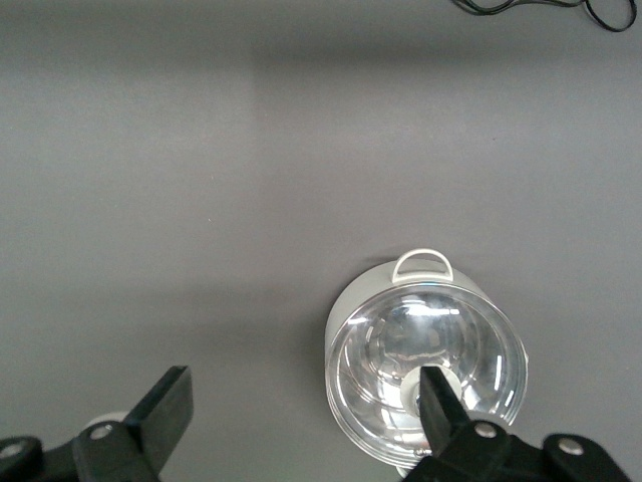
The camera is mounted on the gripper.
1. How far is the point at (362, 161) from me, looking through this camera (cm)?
roughly 55.2 cm
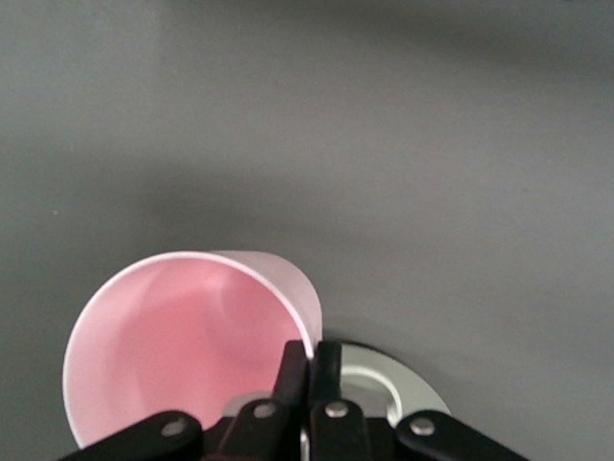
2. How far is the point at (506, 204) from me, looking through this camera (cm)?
roughly 45.3 cm
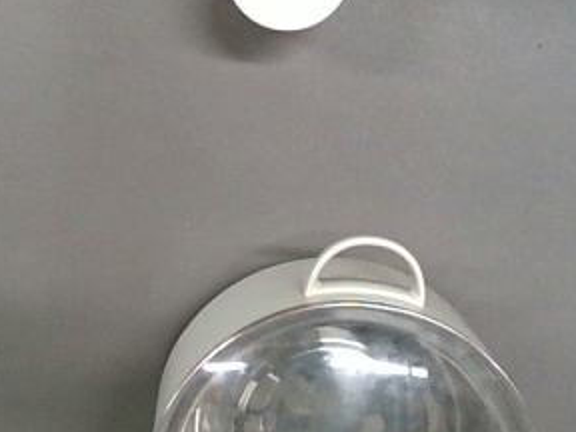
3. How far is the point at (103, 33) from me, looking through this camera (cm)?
roughly 54.4 cm
